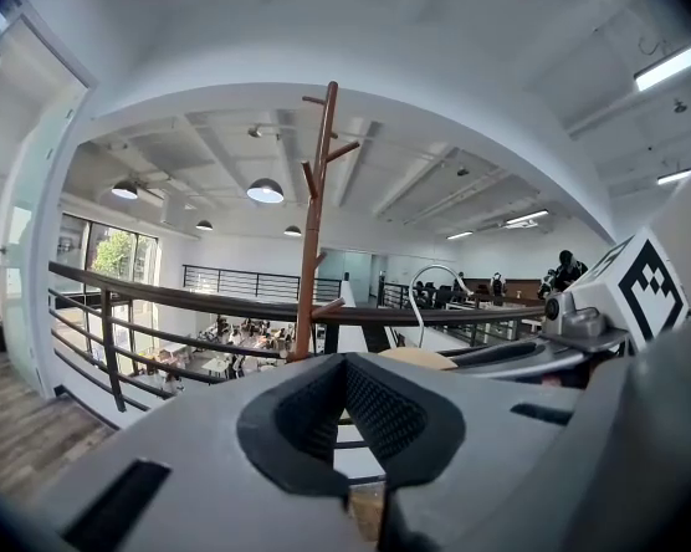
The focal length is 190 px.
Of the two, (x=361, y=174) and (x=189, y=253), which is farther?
(x=189, y=253)

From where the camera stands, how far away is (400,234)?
6416 millimetres

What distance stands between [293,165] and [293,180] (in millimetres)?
697

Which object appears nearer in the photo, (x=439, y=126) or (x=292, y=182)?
(x=439, y=126)

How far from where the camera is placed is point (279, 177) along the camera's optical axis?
440.6cm

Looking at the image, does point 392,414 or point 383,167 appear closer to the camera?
point 392,414

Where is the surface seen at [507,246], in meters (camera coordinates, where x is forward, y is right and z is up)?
(4.816, 5.083, 0.832)

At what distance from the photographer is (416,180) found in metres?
4.024

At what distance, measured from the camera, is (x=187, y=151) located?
2737 mm

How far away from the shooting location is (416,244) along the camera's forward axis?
6.517 metres

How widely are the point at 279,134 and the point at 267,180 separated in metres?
0.959

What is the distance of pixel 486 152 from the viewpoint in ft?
3.655

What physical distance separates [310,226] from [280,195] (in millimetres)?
2378

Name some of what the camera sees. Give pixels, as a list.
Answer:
- hanger (419,357)

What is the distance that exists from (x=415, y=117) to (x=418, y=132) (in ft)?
0.479

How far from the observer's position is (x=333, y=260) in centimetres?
640.7

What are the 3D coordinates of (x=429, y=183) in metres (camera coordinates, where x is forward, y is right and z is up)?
(4.187, 2.129, 2.302)

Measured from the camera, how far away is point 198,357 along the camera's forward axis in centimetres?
476.6
